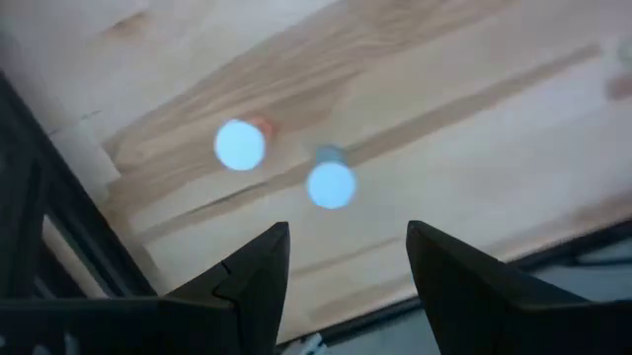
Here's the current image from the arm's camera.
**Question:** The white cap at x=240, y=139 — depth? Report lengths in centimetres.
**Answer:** 16.7 centimetres.

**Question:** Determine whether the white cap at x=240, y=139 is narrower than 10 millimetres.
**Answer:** Nope.

